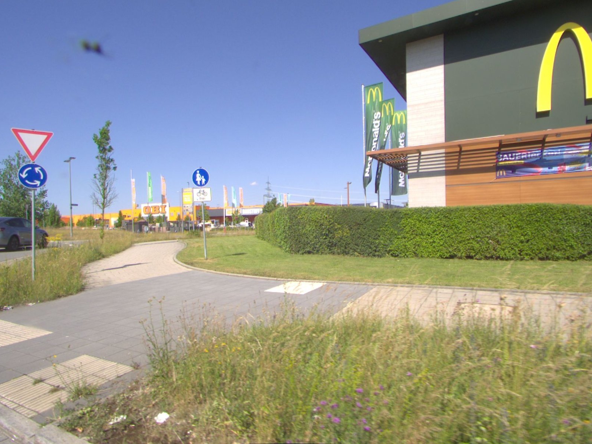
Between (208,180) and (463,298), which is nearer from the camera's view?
(463,298)

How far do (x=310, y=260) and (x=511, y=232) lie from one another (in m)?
5.45

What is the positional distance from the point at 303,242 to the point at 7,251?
14.2 m

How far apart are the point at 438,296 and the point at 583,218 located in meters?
5.26

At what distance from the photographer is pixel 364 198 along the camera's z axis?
2510 centimetres

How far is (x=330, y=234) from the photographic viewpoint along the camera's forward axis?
488 inches

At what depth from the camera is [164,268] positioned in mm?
10526

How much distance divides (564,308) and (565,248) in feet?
15.3

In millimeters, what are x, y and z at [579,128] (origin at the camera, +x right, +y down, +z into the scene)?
(9805, -3080, 12831)

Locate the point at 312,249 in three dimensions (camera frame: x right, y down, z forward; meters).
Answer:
(0.58, 0.94, 12.82)

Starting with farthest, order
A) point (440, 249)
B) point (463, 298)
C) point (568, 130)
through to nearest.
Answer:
point (568, 130), point (440, 249), point (463, 298)

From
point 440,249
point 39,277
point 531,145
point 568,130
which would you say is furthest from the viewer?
point 531,145

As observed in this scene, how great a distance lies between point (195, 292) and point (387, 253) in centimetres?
634

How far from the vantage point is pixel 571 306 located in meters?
5.28

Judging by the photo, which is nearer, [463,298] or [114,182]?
[463,298]

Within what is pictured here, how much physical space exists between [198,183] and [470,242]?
826 centimetres

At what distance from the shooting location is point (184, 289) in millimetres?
7545

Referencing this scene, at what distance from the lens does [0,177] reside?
47.3 metres

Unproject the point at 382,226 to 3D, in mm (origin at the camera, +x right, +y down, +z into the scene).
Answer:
(2665, 145, 11217)

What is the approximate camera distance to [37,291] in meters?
6.78

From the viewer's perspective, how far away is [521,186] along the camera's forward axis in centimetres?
1451

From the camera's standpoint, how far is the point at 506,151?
580 inches
